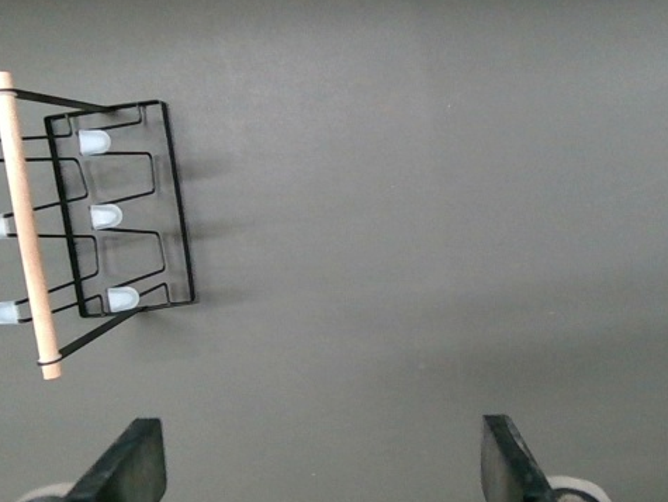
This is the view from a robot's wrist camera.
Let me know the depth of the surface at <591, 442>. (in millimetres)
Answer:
622 mm.
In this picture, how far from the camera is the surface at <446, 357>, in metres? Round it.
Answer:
About 0.62 m from the camera.
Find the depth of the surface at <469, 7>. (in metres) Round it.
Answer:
Roughly 0.56 m.
